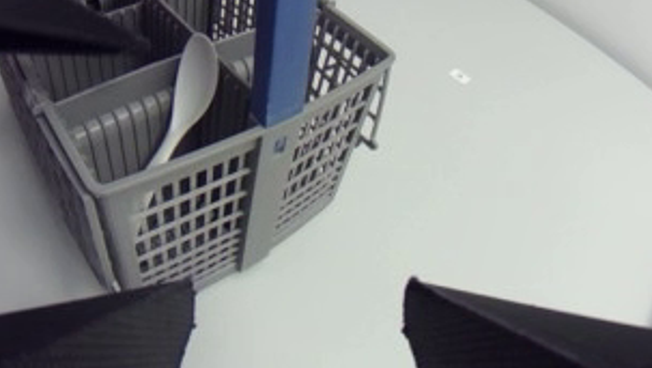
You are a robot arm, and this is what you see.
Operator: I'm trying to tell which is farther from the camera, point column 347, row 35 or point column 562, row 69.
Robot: Point column 562, row 69
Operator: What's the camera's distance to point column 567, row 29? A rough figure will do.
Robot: 567 millimetres
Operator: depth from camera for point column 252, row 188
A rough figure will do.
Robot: 198 millimetres
